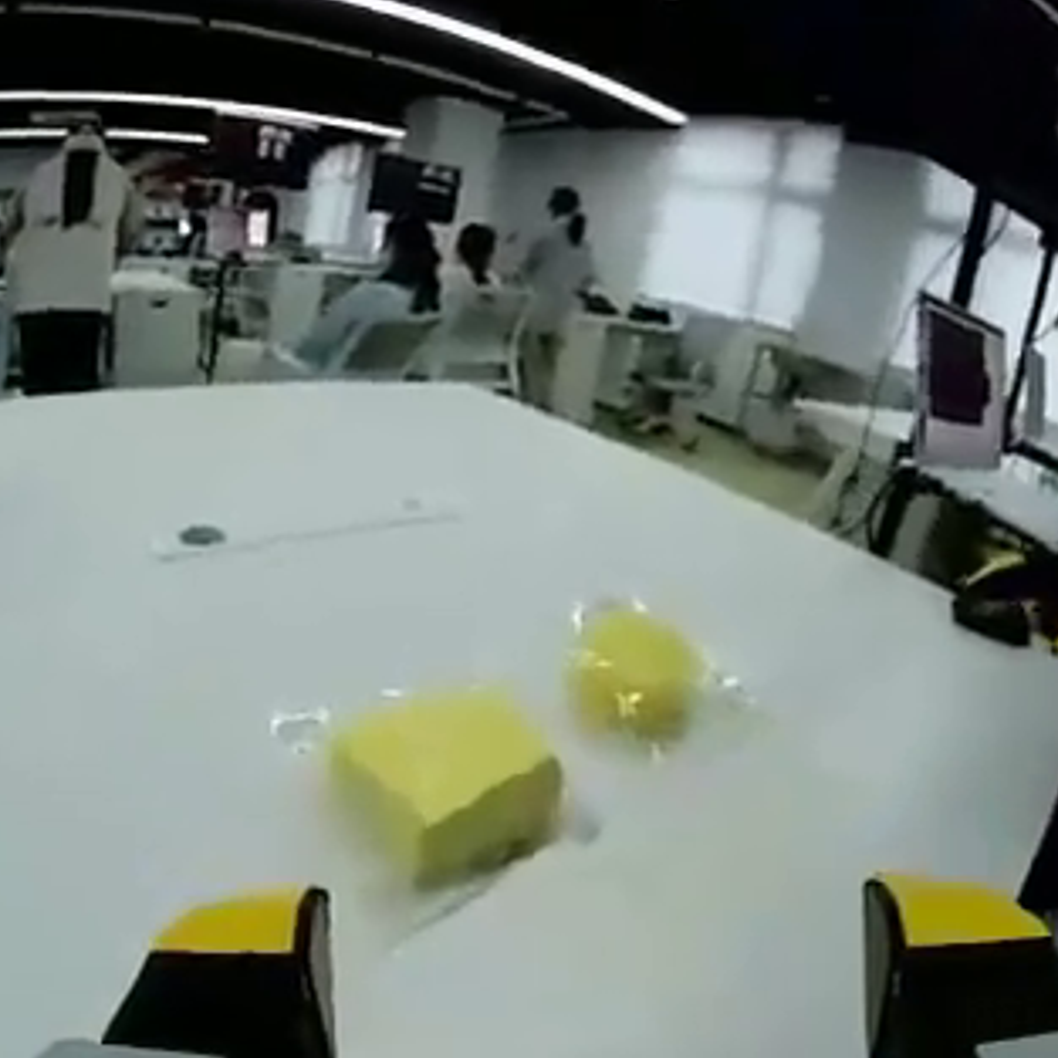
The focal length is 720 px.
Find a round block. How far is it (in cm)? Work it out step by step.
Location: (637, 667)
Edge pixels: (576, 658), (697, 688)
Size in the image = √((697 − 576)² + (688 − 658)²) = 125 px
True size ≈ 7.4 cm
Distance from the camera = focal length × true size / size in the image = 720 × 7.4 / 125 = 42.6 cm
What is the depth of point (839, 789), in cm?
40.3
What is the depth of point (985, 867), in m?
0.35
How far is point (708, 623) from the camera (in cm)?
58.0
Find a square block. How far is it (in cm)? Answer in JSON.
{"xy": [444, 779], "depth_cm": 28.8}
